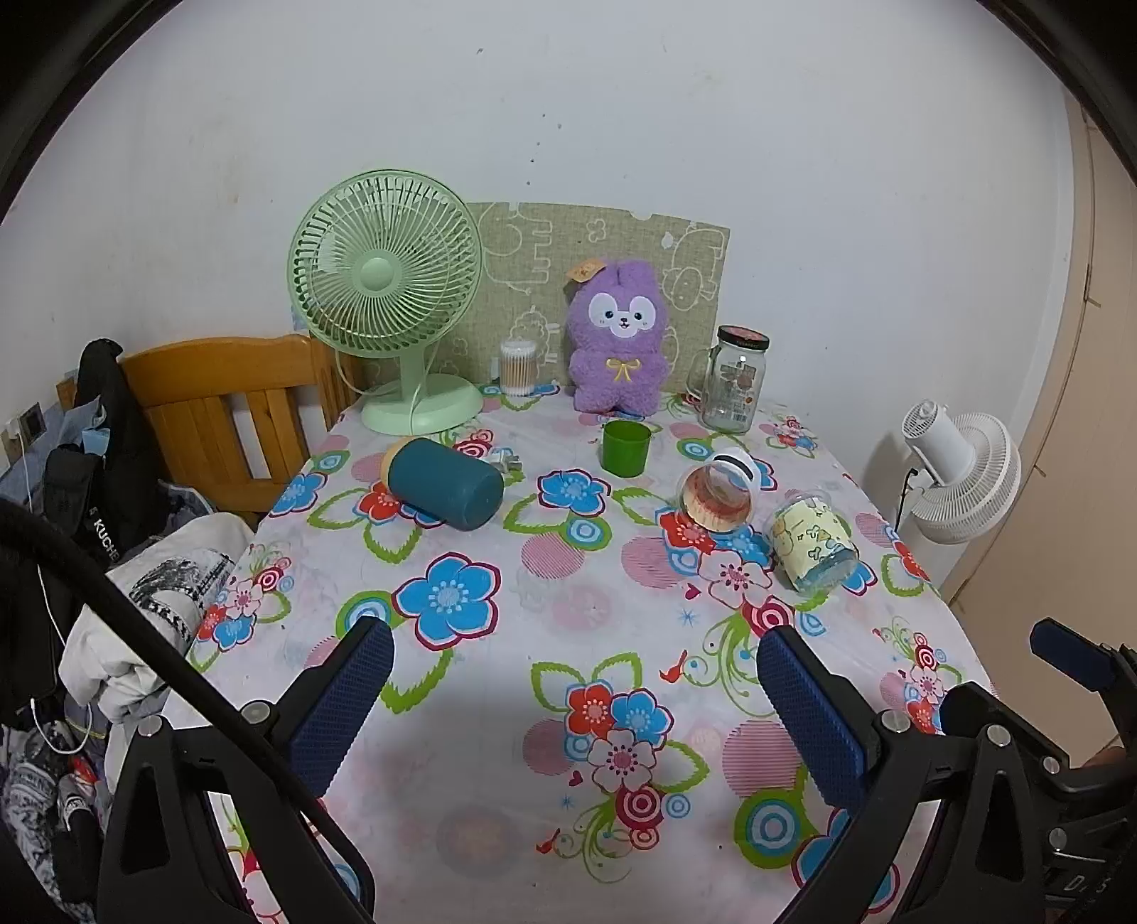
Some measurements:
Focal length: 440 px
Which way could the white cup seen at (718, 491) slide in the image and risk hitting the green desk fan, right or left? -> Left.
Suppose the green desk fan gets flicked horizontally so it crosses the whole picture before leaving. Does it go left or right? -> Right.
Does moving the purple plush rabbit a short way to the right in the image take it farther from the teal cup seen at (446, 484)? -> Yes.
